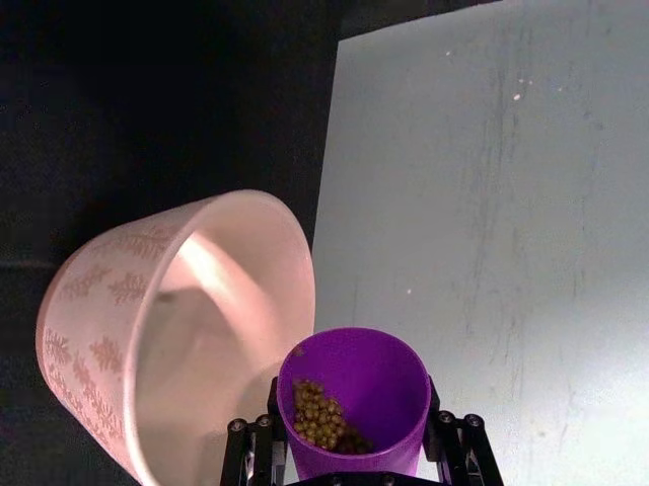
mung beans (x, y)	[319, 415]
